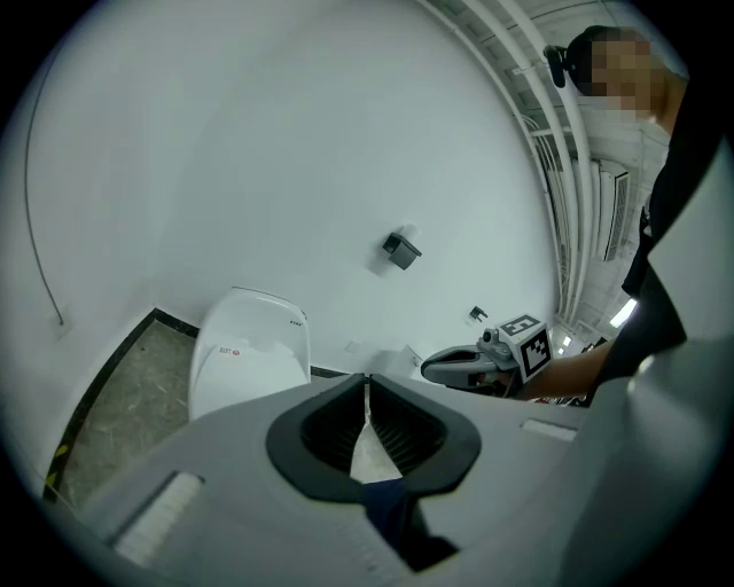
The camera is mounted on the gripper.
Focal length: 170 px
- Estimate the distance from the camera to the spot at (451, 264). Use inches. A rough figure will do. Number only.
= 46
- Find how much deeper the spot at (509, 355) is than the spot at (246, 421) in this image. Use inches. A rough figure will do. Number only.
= 6
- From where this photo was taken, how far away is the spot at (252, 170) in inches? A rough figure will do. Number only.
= 23
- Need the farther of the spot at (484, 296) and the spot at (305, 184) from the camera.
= spot at (484, 296)
